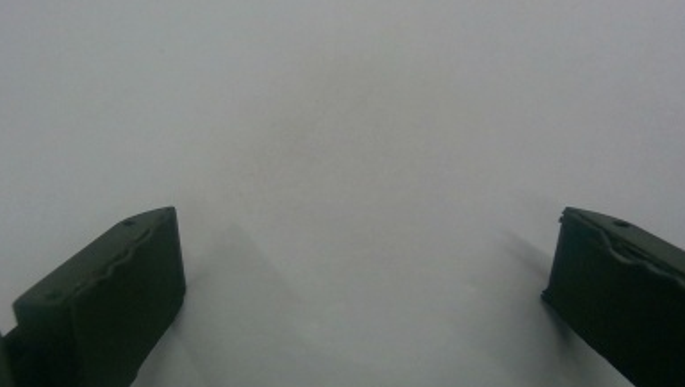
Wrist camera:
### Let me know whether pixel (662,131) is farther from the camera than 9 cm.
Yes

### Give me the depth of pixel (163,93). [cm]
The estimated depth of pixel (163,93) from the camera is 12.4 cm.

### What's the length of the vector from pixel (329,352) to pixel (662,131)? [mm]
The distance of pixel (329,352) from pixel (662,131) is about 121 mm.

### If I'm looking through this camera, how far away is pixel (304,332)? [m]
From where the picture was taken, pixel (304,332) is about 0.093 m away.

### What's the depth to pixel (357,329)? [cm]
From the lens, pixel (357,329) is about 9.4 cm away.

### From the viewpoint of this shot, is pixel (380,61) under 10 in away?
Yes

